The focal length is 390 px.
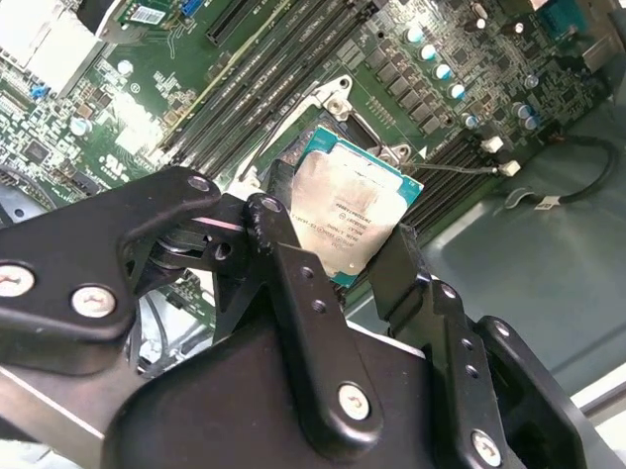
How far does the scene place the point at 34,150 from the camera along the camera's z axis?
0.24m

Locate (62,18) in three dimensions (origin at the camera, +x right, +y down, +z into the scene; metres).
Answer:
(-0.130, -0.113, 0.201)

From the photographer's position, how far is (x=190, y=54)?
219 mm

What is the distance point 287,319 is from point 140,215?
4.0 centimetres

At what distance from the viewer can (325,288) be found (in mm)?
87

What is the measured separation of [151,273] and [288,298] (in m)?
0.04

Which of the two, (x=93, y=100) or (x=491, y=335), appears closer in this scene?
(x=491, y=335)

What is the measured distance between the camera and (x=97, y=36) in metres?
0.15

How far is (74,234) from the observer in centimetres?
7.1

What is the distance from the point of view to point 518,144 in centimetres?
25.1

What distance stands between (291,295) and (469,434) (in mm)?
41

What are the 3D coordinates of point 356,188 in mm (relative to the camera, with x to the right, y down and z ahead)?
(16, -17, 143)

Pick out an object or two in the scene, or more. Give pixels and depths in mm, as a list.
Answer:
- cpu (356,219): 147 mm

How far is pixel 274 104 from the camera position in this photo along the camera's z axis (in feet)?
0.76

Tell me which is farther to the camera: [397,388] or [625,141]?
[625,141]

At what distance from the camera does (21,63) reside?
0.689 ft

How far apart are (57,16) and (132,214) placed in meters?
0.19

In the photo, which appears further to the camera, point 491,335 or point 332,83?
point 332,83
